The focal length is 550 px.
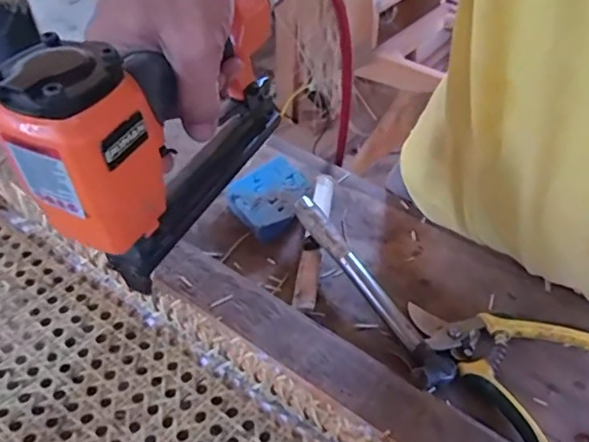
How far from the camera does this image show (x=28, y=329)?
0.39 m

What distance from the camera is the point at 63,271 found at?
431mm

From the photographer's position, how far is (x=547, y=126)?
28.1cm

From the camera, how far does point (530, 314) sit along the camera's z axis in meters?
0.52

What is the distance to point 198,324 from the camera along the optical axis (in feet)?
1.24

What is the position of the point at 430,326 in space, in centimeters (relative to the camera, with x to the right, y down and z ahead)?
(12.9, 10.0, 50.9)

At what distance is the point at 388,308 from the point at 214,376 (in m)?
0.19

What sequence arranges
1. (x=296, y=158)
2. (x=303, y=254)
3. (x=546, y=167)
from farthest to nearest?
1. (x=296, y=158)
2. (x=303, y=254)
3. (x=546, y=167)

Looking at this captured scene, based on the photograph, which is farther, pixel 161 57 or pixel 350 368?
pixel 350 368

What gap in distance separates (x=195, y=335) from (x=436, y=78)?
4.209 ft

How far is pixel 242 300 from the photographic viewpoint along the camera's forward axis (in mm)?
442

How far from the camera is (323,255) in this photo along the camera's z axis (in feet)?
1.88

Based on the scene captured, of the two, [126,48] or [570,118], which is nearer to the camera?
[570,118]

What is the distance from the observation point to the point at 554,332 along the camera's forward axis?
1.573ft

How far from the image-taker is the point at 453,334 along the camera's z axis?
496 mm

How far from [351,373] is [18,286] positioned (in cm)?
25.0

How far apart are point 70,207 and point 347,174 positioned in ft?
1.43

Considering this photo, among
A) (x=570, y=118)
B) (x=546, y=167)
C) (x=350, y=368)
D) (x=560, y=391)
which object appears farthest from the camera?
(x=560, y=391)

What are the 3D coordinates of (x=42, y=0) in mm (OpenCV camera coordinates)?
(-807, -712, 1877)

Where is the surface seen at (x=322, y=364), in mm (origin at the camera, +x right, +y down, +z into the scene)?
(21, 106, 401)

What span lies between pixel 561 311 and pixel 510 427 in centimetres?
15.3

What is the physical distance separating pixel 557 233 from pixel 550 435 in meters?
0.18

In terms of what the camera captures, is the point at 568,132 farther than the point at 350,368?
No
